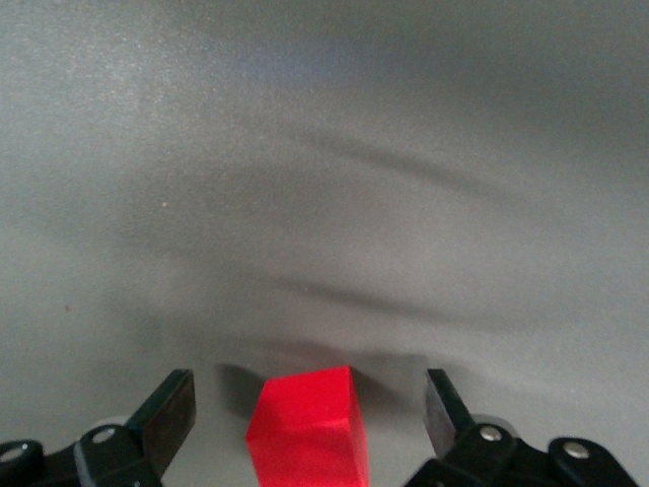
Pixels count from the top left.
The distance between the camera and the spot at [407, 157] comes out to 0.137 meters.
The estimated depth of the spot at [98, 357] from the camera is 0.155 meters.
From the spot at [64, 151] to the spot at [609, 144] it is 0.192 meters.
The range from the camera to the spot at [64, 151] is 0.140 meters.
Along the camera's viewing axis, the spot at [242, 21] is 0.130 meters out.
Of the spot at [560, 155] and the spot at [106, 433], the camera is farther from the spot at [560, 155].
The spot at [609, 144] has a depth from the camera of 0.133 meters.
